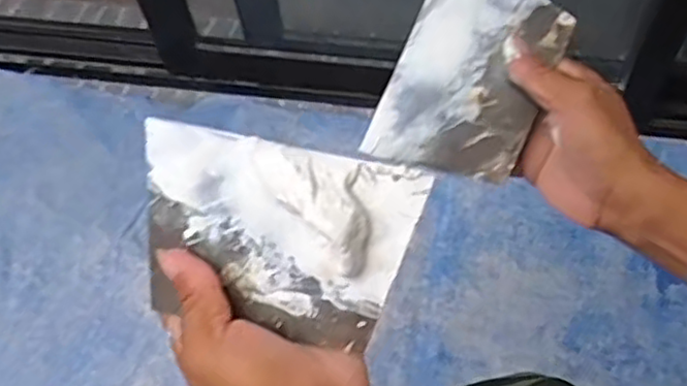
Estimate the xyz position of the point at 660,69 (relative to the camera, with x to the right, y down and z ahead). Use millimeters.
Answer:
(406, -158, 861)

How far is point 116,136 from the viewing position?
94.1 cm

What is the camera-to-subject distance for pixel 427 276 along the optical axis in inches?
32.07

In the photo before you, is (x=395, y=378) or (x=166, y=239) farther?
(x=395, y=378)

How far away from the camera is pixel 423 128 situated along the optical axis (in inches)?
18.54

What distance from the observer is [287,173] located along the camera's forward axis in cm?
36.1

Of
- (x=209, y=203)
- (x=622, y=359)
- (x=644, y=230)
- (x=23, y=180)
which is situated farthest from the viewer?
(x=23, y=180)

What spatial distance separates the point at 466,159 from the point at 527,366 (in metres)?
0.383

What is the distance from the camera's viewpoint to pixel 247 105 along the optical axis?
944 mm

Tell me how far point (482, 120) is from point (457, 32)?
6.2 cm

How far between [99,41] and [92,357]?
451mm

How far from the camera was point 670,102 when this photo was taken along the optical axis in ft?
2.923

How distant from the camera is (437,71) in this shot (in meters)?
0.473

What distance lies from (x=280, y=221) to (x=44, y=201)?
63.6 centimetres

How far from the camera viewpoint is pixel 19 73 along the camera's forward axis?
3.386 ft

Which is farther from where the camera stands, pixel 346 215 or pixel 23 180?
pixel 23 180

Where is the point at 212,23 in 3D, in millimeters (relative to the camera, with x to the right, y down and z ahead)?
(-196, -260, 1099)

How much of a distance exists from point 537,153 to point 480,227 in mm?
372

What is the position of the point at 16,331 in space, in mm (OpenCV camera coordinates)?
(-368, 158, 834)

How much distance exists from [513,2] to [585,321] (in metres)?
0.441

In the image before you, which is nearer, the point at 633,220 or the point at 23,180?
the point at 633,220

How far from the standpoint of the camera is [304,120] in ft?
3.160

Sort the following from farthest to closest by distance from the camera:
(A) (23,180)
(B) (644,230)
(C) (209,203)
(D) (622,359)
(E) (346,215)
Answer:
(A) (23,180) → (D) (622,359) → (B) (644,230) → (C) (209,203) → (E) (346,215)
